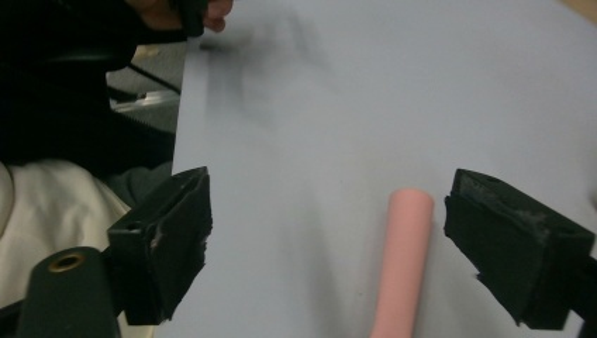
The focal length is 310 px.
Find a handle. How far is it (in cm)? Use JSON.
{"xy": [404, 259], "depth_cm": 18.0}
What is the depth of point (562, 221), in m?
0.063
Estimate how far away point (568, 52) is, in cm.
33.9
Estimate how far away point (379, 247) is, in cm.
21.4
